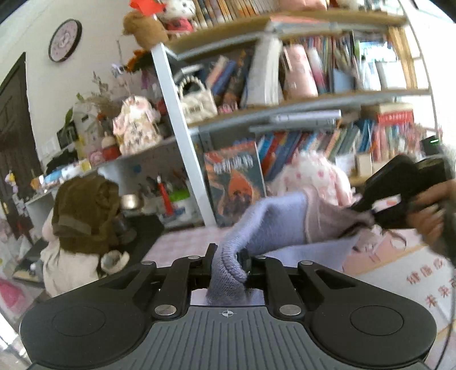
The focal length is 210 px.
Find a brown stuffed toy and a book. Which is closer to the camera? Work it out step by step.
Brown stuffed toy: at (148, 30), depth ≈ 45.6 cm
Book: at (236, 183), depth ≈ 61.1 cm
Compare the depths: 45.6 < 61.1
Closer: brown stuffed toy
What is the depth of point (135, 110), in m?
0.581
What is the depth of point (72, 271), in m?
0.470
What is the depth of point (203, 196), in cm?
65.9
